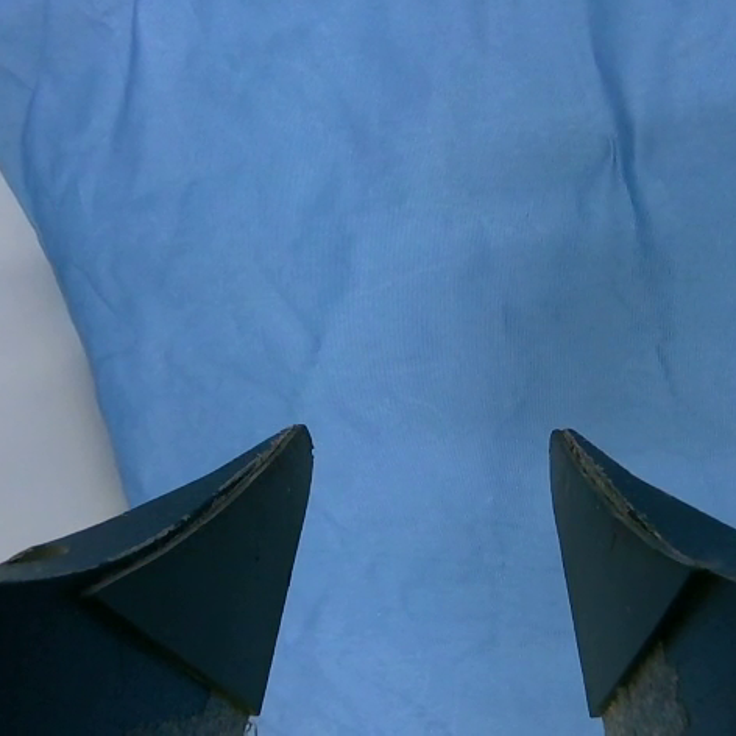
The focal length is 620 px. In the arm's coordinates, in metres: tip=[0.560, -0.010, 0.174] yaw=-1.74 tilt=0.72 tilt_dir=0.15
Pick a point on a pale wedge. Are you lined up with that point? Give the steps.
Pale wedge: pixel (19, 393)
Going straight down, the gripper lands at: (531, 343)
Error right in the image ≈ -0.294 m
Error up in the image ≈ -0.042 m
Image right, in the arm's axes = (cos(yaw), sin(yaw)) = (cos(-1.74), sin(-1.74)) = (-0.168, -0.986)
Image up, in the arm's axes = (-sin(yaw), cos(yaw)) = (0.986, -0.168)
Move = error right × image right + error up × image up = -0.294 × (-0.168, -0.986) + (-0.042) × (0.986, -0.168) = (0.008, 0.297) m
New position = tip + move = (0.560, -0.010) + (0.008, 0.297) = (0.568, 0.287) m
Length of the move = √(0.008² + 0.297²) = 0.297 m
Lined up (within 0.02 m)? 0.297 ≥ 0.02, so no
